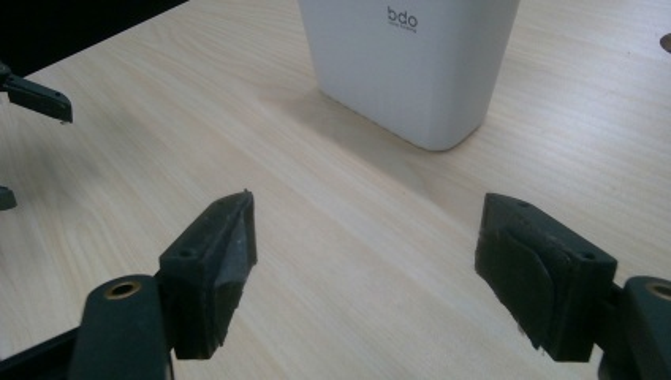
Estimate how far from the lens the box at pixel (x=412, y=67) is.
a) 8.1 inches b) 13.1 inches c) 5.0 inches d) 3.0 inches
a

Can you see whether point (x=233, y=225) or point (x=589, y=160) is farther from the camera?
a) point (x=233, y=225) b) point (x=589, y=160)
b

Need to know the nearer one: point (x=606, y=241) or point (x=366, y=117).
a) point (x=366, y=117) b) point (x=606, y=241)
b

